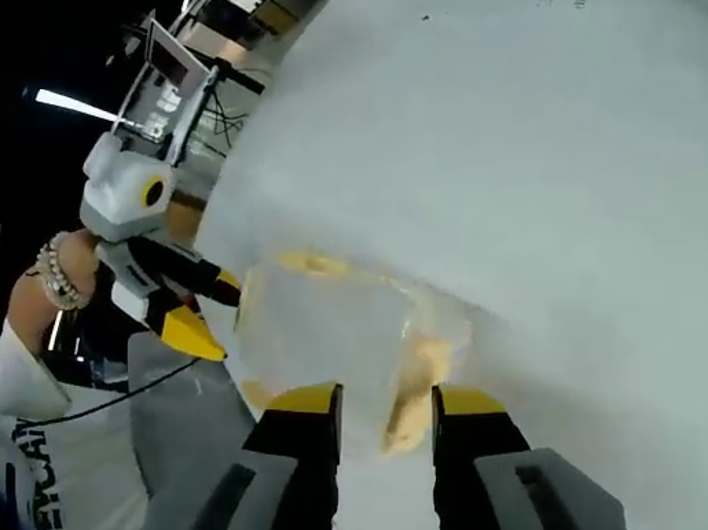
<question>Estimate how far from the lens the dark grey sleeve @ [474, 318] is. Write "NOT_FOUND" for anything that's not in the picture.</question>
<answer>NOT_FOUND</answer>
